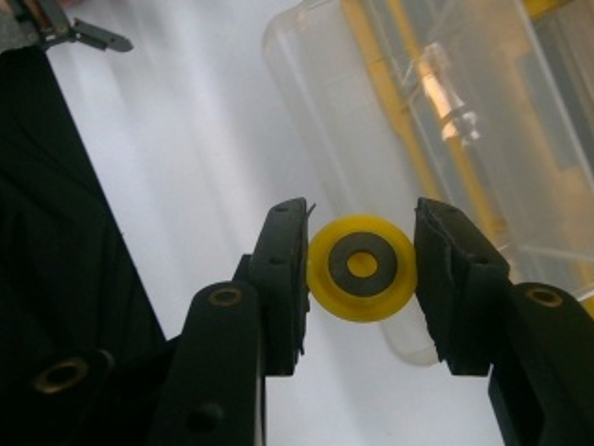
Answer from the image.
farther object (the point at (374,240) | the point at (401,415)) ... the point at (401,415)
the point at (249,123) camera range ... 42 cm
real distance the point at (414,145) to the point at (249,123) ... 17 cm
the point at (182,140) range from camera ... 42 cm
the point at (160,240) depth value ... 42 cm
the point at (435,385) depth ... 41 cm
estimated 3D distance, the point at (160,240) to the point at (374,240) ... 37 cm
